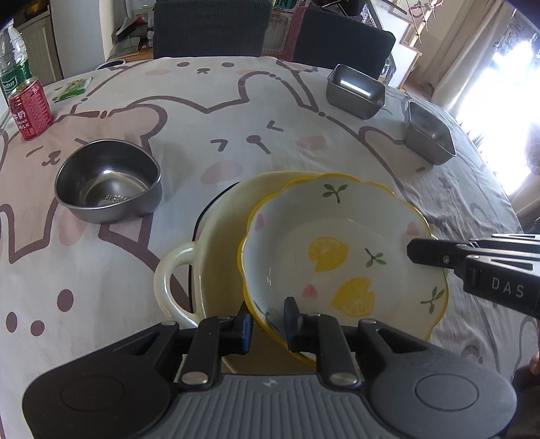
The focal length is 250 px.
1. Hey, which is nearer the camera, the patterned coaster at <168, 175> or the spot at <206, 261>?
I can't answer that: there isn't a patterned coaster in the photo.
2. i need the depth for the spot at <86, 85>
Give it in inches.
11.9 inches.
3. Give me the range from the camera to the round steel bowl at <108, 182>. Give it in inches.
8.7 inches.
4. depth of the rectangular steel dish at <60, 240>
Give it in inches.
There isn't a rectangular steel dish in this view.
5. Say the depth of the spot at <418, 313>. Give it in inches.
6.3 inches.
